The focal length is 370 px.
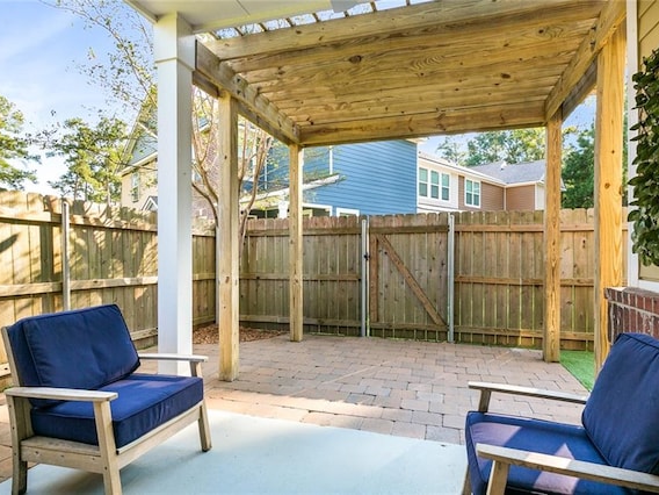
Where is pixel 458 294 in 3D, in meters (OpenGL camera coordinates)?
(1.89, -0.69, -5.36)

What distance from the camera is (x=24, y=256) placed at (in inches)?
135

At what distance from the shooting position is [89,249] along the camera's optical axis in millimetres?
4117

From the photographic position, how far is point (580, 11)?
102 inches

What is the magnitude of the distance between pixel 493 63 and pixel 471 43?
458mm

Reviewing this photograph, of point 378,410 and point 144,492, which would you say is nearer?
point 144,492

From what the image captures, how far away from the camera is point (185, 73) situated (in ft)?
9.95

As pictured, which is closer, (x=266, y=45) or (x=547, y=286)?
(x=266, y=45)

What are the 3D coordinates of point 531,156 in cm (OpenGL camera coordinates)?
(962, 432, -1741)

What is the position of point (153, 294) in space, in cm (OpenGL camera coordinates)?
(-237, -64, -502)

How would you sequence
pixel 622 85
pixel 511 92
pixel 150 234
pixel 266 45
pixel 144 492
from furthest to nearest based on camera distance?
pixel 150 234
pixel 511 92
pixel 266 45
pixel 622 85
pixel 144 492

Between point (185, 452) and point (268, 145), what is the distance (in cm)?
503

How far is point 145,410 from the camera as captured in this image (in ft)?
6.24

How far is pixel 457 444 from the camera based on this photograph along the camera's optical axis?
7.95ft

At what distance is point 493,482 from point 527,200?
15156 mm

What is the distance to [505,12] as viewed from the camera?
2644mm

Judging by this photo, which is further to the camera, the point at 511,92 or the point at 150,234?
the point at 150,234

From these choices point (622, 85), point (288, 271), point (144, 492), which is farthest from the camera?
point (288, 271)

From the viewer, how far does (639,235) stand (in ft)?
5.97

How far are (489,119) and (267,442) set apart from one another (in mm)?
4316

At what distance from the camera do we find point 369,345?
16.8 feet

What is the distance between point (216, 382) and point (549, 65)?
14.4 feet

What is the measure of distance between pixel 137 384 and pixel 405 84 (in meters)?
3.58
